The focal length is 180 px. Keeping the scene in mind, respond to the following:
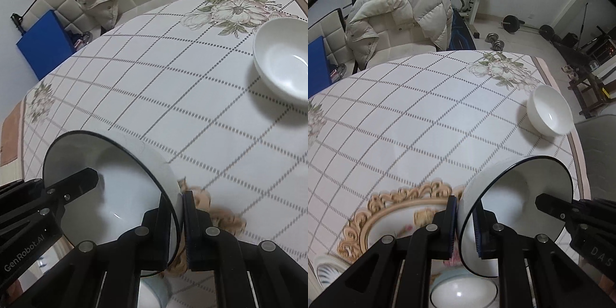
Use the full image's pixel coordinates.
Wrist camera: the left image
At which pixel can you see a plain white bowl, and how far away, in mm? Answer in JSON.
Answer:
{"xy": [299, 61], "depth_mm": 157}

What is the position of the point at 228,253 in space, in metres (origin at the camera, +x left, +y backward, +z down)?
(-0.028, -0.059, 0.039)

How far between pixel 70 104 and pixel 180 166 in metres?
0.269

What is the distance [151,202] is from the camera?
14.3cm

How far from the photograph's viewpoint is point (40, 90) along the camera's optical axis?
43.0 centimetres

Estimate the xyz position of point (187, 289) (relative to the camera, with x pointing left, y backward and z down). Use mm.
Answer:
(-44, -215, 207)

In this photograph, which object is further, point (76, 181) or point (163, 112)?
point (163, 112)

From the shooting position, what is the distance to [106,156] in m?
0.145

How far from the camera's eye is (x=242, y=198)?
0.630ft

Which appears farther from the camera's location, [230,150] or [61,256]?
[61,256]

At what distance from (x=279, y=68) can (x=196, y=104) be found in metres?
0.124

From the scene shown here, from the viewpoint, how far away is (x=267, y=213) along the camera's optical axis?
176 millimetres

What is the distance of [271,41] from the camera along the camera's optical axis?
0.532ft

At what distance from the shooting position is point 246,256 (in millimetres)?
60

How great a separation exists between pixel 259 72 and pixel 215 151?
106mm

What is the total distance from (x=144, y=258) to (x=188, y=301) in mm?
247

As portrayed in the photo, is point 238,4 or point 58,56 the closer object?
point 238,4

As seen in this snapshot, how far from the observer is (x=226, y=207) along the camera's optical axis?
7.87 inches
